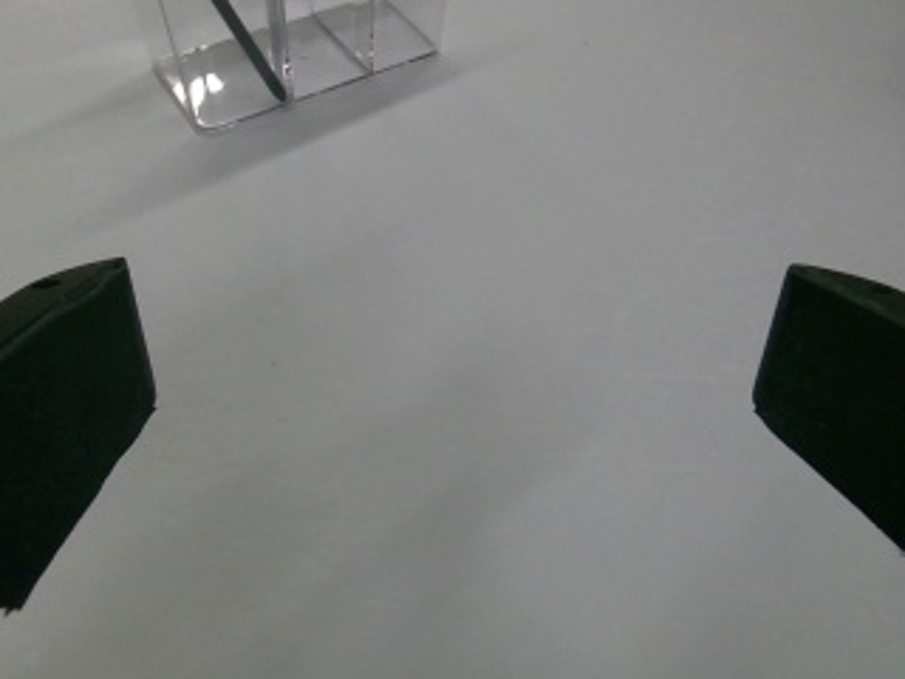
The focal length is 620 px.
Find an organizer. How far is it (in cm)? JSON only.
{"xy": [250, 55], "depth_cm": 24.3}
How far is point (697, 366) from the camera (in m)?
0.216
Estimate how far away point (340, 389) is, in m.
0.201
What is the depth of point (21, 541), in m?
0.063
